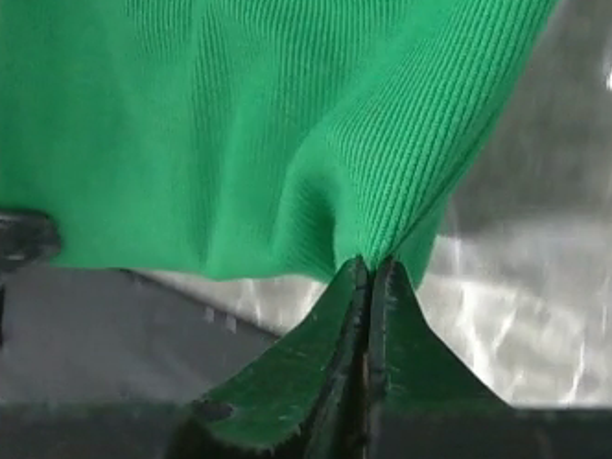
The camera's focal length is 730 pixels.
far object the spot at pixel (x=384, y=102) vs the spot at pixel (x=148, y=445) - the spot at pixel (x=384, y=102)
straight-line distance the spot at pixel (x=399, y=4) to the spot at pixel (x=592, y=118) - 5.5 cm
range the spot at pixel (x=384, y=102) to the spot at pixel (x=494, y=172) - 4.8 cm
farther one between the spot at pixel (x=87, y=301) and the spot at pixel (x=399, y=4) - the spot at pixel (x=87, y=301)
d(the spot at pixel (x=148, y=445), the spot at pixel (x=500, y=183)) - 16.4 cm
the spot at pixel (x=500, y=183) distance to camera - 18.6 cm
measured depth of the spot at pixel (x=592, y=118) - 16.3 cm
